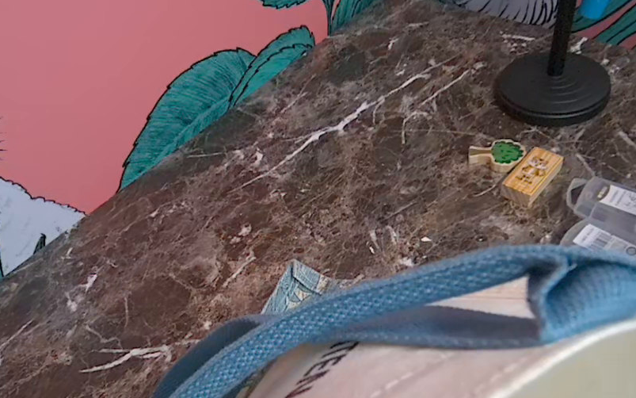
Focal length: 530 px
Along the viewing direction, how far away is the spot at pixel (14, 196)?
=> approx. 53.6 cm
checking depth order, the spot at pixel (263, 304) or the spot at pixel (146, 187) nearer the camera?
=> the spot at pixel (263, 304)
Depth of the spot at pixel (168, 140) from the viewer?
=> approx. 65.1 cm
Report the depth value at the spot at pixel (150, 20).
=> approx. 59.3 cm
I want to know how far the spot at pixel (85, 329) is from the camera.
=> approx. 47.7 cm
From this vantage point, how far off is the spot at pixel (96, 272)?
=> approx. 52.8 cm
